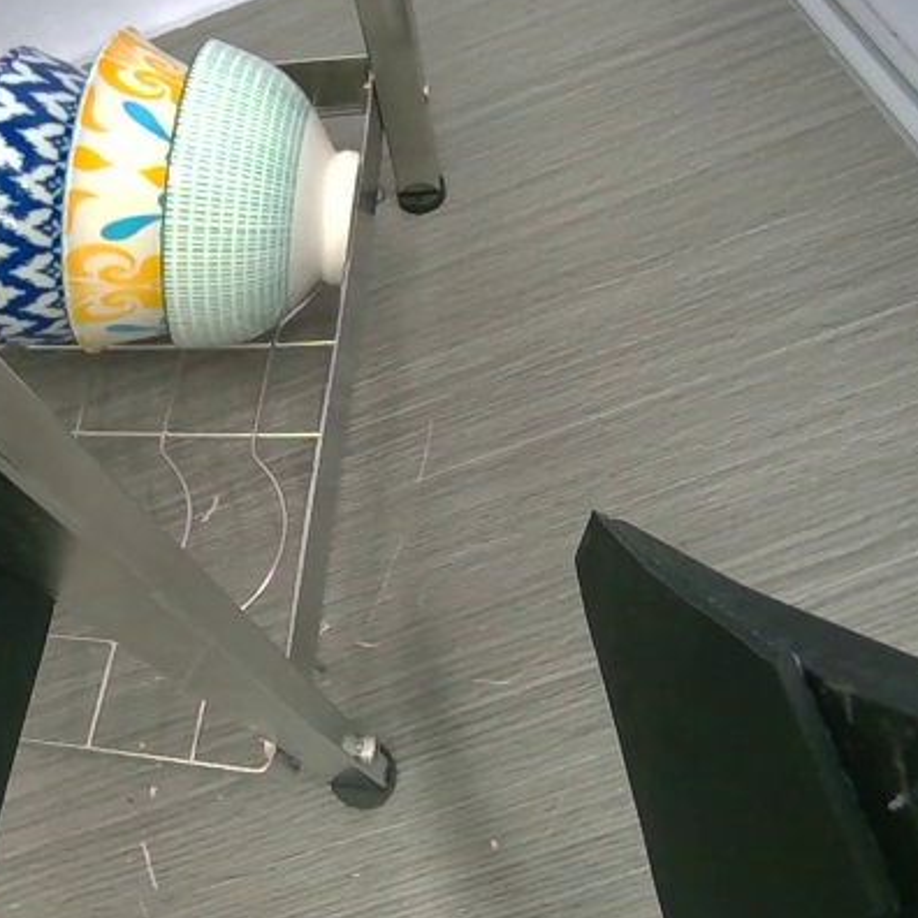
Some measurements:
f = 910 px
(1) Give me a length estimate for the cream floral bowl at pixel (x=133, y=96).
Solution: roughly 4.3 inches
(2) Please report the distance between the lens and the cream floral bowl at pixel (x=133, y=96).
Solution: roughly 11.9 inches
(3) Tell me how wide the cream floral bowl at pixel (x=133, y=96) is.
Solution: roughly 1.2 inches
